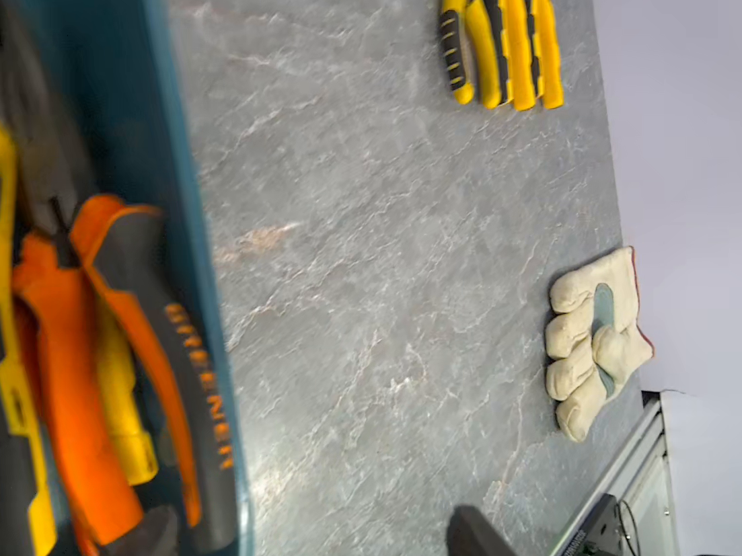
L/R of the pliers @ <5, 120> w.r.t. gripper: Left
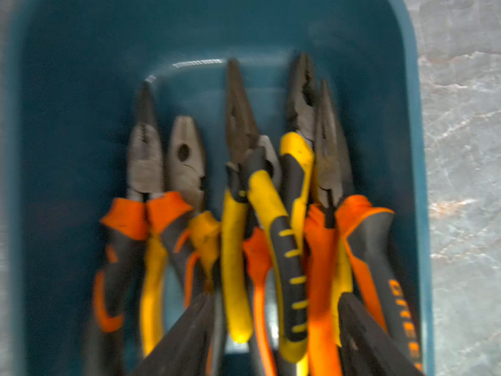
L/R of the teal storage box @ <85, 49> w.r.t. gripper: Left
